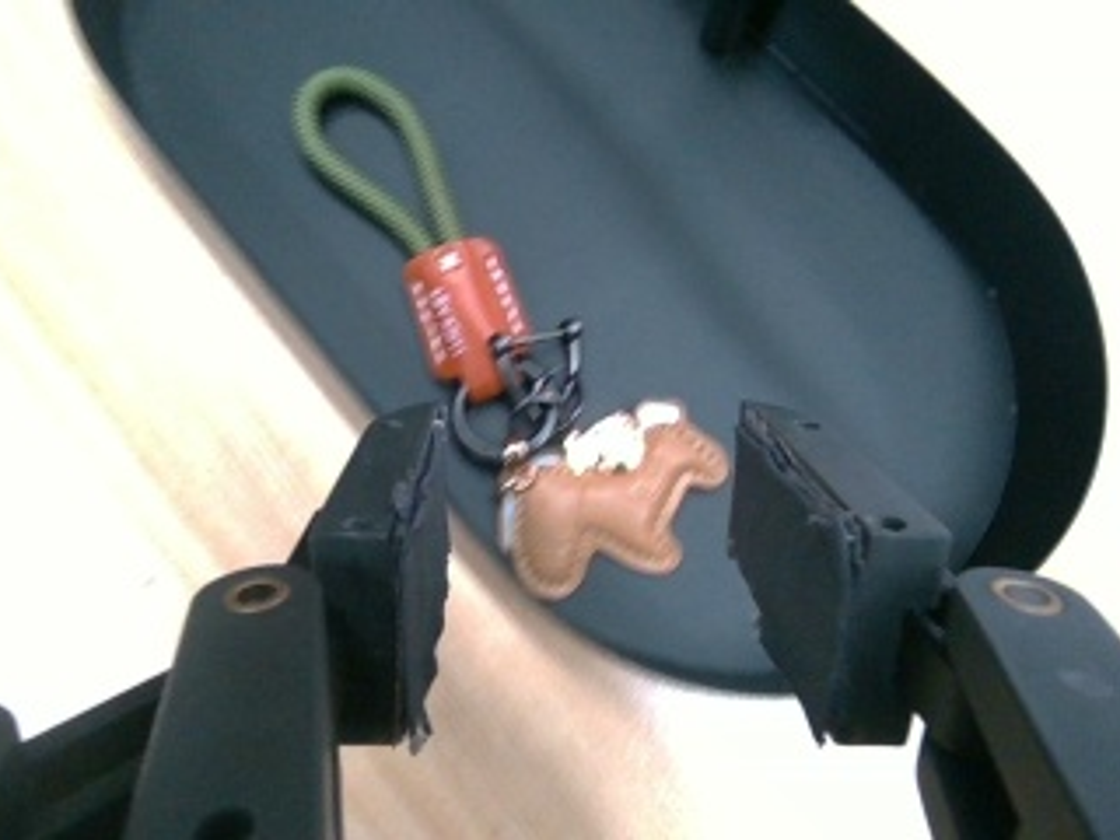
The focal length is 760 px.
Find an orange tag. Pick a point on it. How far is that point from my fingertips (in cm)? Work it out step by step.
Where the fingertips would meet: pixel (587, 463), depth: about 11.2 cm
Orange tag: pixel (460, 281), depth: about 19.5 cm
Ahead = object depth - fingertip depth = 19.5 - 11.2 = 8.3 cm
Right of the fingertips: about -2.6 cm
Down from the fingertips: about -4.2 cm
Straight-line distance = sqrt(ahead^2 + right^2 + down^2) = sqrt(8.3^2 + (-2.6)^2 + (-4.2)^2) = 9.7 cm
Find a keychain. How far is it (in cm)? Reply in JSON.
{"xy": [593, 484], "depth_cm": 18.3}
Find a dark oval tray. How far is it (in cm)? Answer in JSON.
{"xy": [757, 204], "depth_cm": 20.7}
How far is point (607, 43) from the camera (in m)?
0.218
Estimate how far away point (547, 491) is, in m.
0.182
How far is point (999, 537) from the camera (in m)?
0.182
